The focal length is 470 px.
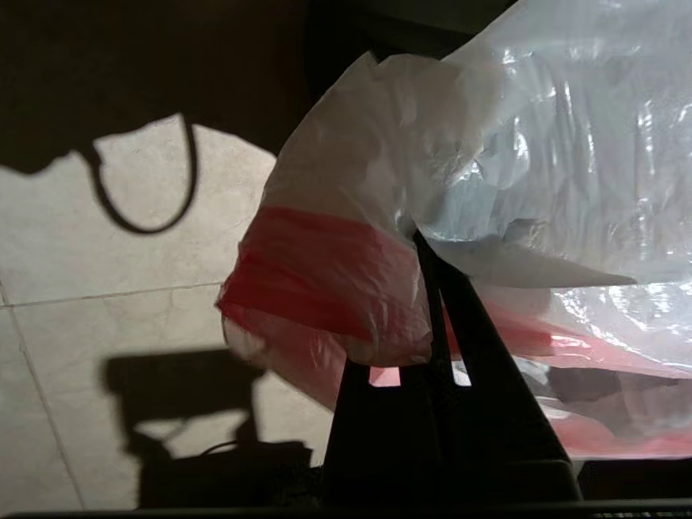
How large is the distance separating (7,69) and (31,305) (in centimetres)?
17.8

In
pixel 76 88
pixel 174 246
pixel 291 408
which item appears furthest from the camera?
pixel 291 408

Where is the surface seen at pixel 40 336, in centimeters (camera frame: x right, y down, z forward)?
(-25.2, 6.3, 39.7)

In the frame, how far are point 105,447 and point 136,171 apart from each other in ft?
0.974

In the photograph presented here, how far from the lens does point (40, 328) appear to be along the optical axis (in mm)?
393

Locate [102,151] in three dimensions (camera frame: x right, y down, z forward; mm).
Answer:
(-172, -76, 340)

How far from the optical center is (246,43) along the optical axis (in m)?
0.333

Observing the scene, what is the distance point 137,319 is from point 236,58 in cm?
23.4

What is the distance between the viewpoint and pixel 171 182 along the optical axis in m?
0.366

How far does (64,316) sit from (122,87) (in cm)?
19.5

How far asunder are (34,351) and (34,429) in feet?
0.300

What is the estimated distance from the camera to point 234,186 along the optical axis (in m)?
0.382

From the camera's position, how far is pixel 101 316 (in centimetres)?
40.5

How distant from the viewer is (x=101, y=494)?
50.9cm

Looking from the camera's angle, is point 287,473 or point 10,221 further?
point 287,473

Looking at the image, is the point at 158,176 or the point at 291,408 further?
the point at 291,408

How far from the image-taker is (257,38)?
0.334 m

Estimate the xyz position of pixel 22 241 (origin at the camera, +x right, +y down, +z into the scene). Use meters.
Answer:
(-0.237, -0.013, 0.355)

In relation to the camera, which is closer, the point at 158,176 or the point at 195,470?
the point at 158,176

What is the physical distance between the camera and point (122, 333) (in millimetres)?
419

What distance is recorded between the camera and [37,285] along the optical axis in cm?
37.5

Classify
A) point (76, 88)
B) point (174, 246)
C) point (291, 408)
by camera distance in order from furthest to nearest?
point (291, 408) → point (174, 246) → point (76, 88)

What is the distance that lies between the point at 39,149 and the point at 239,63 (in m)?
0.148
